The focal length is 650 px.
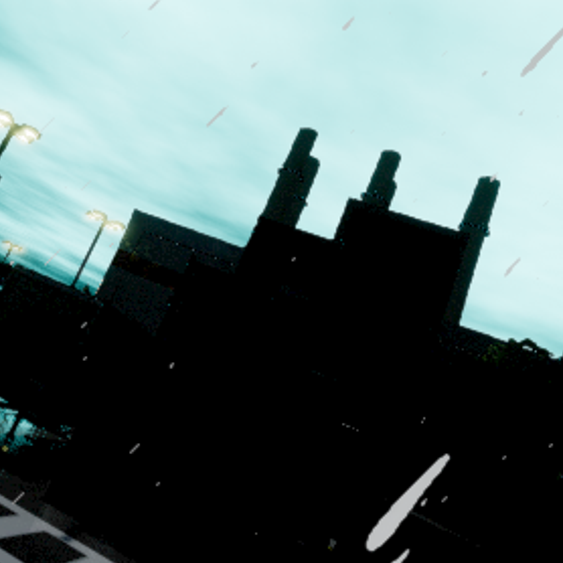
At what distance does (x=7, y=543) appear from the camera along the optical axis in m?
9.32

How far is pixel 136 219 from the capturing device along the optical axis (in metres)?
35.7

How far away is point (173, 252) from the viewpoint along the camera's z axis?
116 ft

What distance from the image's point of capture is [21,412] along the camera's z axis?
17.4 meters

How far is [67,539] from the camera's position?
36.1ft
